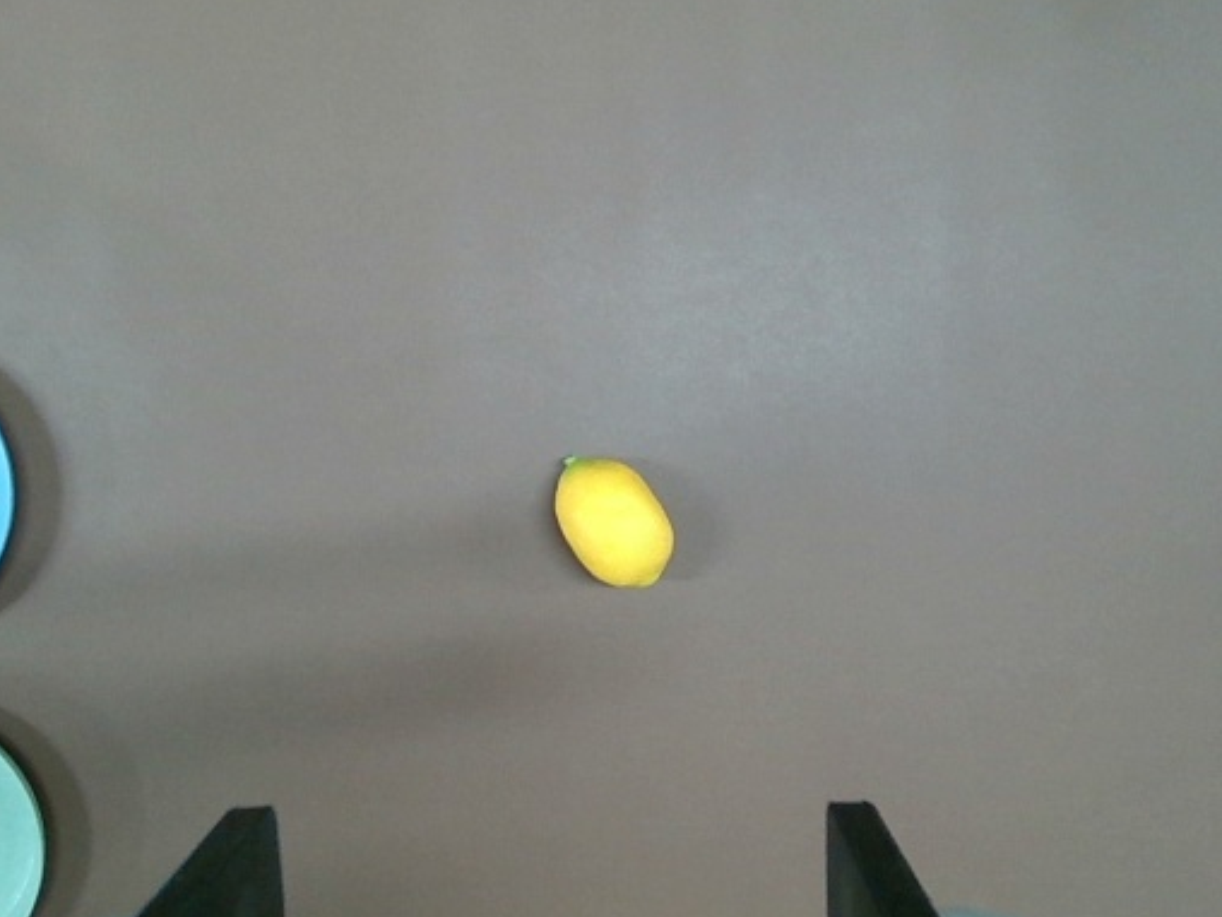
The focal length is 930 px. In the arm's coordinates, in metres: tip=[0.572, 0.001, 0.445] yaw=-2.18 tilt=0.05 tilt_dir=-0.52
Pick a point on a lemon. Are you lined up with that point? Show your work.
Lemon: pixel (619, 533)
Spot straight below the gripper: (596, 530)
Error right in the image ≈ 0.014 m
Error up in the image ≈ -0.001 m
Image right, in the arm's axes = (cos(yaw), sin(yaw)) = (cos(-2.18), sin(-2.18)) = (-0.572, -0.820)
Image up, in the arm's axes = (-sin(yaw), cos(yaw)) = (0.820, -0.572)
Move = error right × image right + error up × image up = 0.014 × (-0.572, -0.820) + (-0.001) × (0.820, -0.572) = (-0.009, -0.011) m
Goal = tip + move = (0.572, 0.001) + (-0.009, -0.011) = (0.563, -0.010) m
Distance to move = √((-0.009)² + (-0.011)²) = 0.014 m
Lined up (within 0.02 m)? 0.014 < 0.02, so yes
